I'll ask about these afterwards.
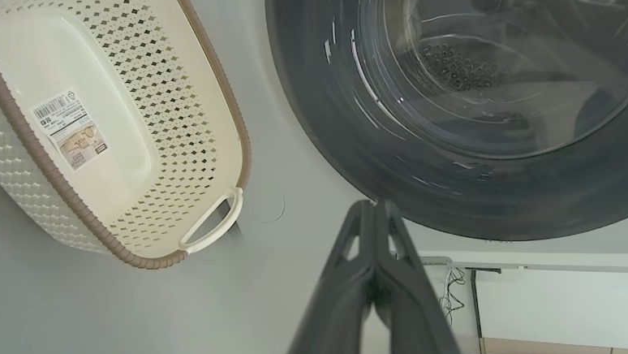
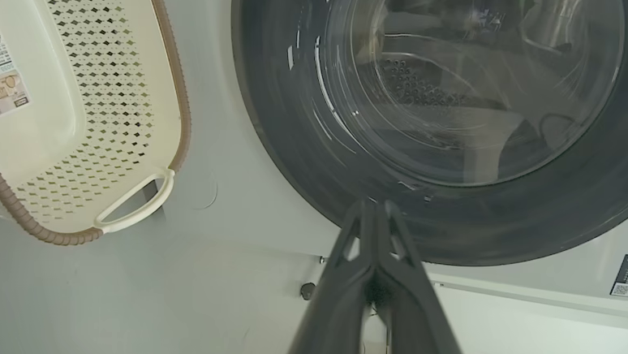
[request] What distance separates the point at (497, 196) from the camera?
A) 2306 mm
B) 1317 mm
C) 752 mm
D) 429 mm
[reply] D) 429 mm
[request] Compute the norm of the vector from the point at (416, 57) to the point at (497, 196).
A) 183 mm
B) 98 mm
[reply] A) 183 mm
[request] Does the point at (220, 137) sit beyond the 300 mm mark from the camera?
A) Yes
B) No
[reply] A) Yes
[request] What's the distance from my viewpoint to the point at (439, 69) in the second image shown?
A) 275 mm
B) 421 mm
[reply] B) 421 mm
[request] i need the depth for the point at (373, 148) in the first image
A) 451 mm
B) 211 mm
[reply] A) 451 mm
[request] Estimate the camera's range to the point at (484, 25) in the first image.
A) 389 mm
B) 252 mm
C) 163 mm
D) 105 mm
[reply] A) 389 mm
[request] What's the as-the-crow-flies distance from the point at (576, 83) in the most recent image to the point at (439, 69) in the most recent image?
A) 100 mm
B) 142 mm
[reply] B) 142 mm
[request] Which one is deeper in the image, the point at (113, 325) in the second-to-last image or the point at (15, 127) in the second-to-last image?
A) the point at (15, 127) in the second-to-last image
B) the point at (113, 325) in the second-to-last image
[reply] B) the point at (113, 325) in the second-to-last image
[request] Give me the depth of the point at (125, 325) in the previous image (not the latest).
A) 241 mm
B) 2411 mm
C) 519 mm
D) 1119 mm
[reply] C) 519 mm
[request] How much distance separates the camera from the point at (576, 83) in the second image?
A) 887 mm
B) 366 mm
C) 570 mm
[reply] B) 366 mm
